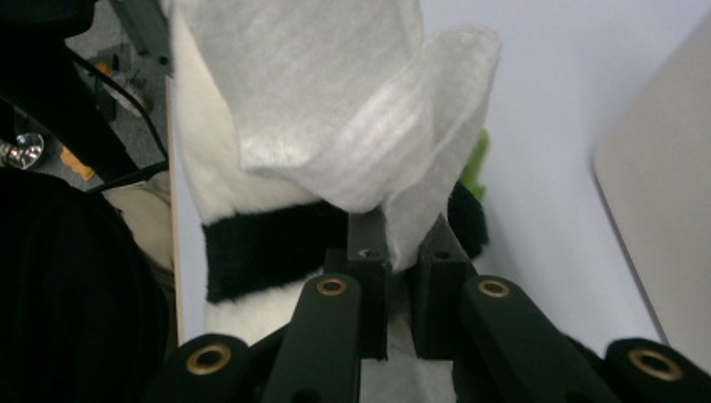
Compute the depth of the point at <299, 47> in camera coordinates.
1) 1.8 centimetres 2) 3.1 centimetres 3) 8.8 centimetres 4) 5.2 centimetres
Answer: 3
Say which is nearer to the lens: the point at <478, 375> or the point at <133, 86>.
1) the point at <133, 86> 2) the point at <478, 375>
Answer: 2
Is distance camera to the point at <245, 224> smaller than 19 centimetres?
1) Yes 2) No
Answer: 1
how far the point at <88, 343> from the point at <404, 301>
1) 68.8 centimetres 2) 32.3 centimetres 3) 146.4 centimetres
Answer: 2
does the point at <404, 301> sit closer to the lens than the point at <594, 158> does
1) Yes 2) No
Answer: 1
